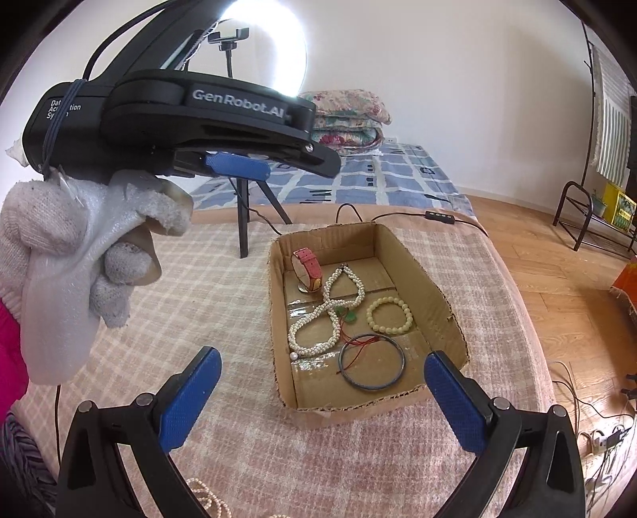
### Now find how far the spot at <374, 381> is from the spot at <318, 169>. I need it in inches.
Around 7.8 in.

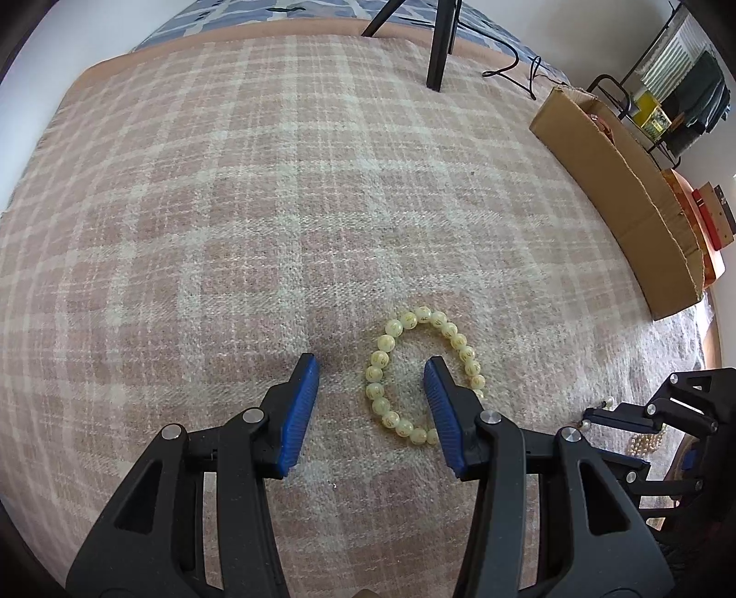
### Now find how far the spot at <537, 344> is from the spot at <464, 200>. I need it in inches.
Around 3.8 in.

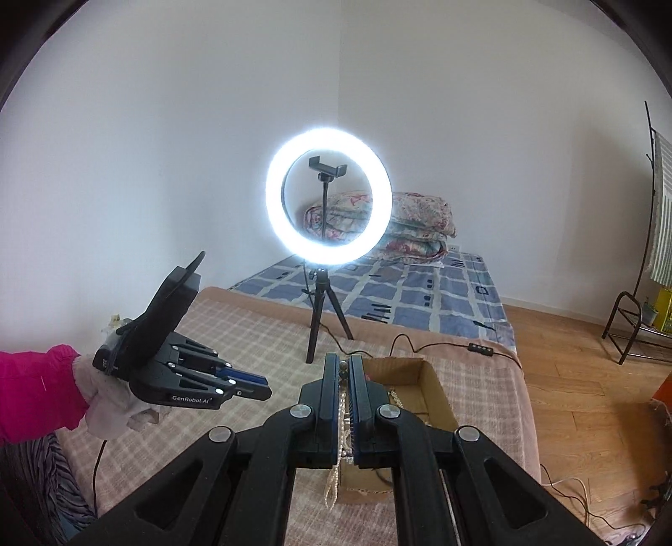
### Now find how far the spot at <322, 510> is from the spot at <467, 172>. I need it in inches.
Around 66.6 in.

